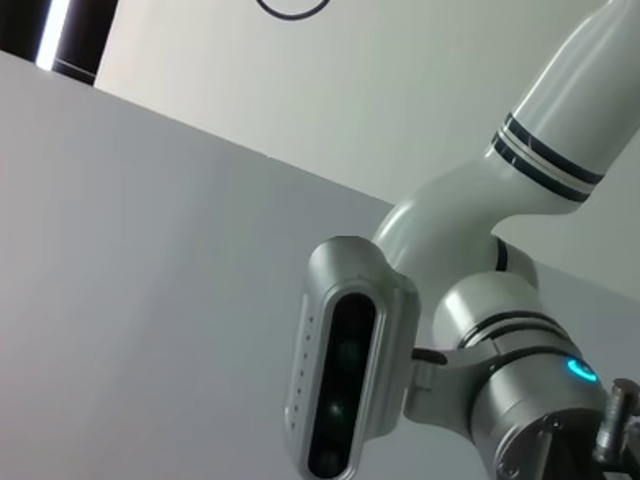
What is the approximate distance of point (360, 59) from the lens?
2.03 metres

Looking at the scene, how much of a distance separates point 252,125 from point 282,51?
0.542ft

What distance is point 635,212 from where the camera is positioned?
1818 mm

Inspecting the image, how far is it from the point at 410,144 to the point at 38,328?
3.901 ft

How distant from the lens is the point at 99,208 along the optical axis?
0.92m

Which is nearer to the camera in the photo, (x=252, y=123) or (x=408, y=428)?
(x=408, y=428)

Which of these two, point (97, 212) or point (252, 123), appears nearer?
point (97, 212)

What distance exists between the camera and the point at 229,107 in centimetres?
210.8

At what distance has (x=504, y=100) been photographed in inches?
76.89

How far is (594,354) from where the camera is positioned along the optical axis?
80.6cm

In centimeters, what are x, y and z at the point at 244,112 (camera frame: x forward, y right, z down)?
(209.8, -15.8, -26.8)

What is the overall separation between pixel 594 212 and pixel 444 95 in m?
0.38

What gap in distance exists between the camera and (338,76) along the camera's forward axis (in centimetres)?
204.6

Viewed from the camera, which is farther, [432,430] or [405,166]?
[405,166]

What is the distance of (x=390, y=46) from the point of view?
2017 millimetres

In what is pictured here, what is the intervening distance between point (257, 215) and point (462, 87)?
1.18 metres

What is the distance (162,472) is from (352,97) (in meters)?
1.27

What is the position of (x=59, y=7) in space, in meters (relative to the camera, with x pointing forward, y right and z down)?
(2.800, -0.715, -0.642)

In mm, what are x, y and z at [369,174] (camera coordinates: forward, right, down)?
(2013, 99, -133)

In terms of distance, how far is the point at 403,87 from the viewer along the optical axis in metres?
2.00

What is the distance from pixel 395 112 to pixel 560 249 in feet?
1.43
